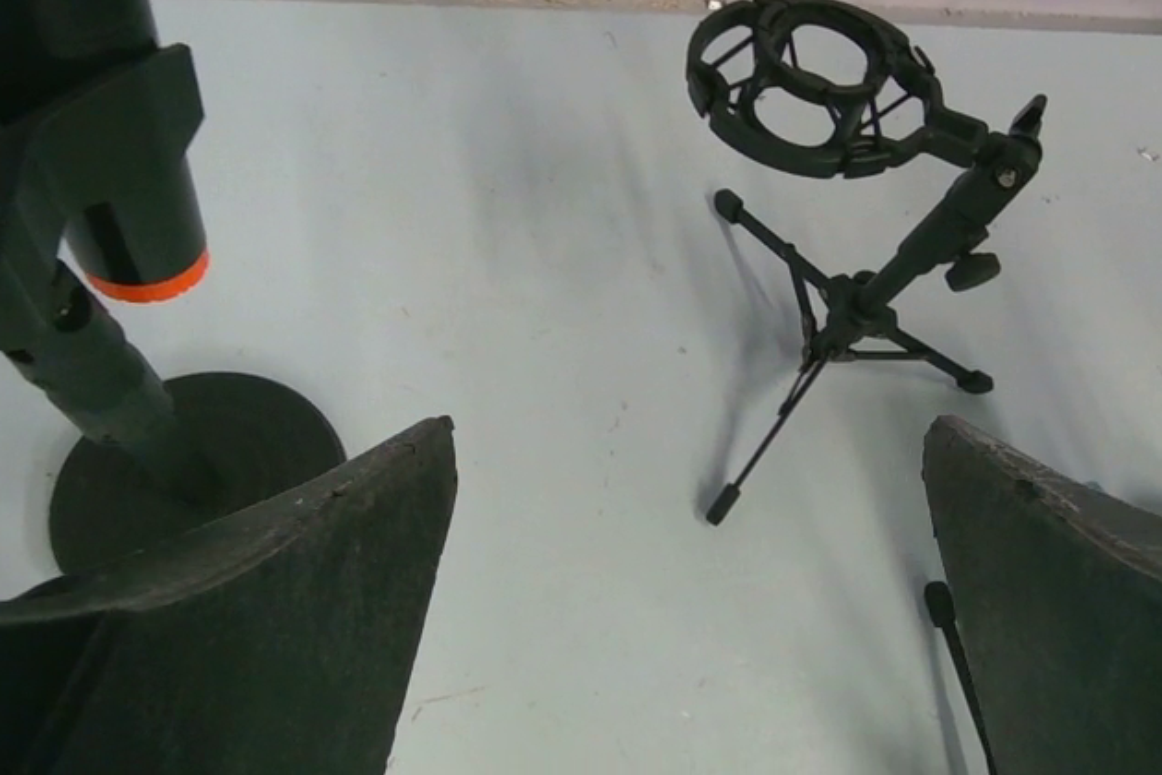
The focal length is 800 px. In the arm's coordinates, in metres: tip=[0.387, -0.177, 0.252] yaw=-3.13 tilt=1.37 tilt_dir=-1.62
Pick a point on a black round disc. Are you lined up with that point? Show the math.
Black round disc: pixel (264, 436)
Where the gripper would land if lowered straight down: (544, 623)
Offset right in the picture ~ -0.130 m
Offset up in the picture ~ 0.070 m
Picture right, in the arm's axes = (cos(yaw), sin(yaw)) = (cos(-3.13), sin(-3.13)) = (-1.000, -0.012)
Picture up, in the arm's axes = (-sin(yaw), cos(yaw)) = (0.012, -1.000)
Move = offset right * picture right + offset up * picture up = -0.130 * (-1.000, -0.012) + 0.070 * (0.012, -1.000) = (0.131, -0.068) m
Target = tip + move = (0.387, -0.177) + (0.131, -0.068) = (0.518, -0.245) m
Length of the move = sqrt(0.131**2 + (-0.068)**2) = 0.148 m
Lined up (within 0.02 m)? 0.148 >= 0.02, so no
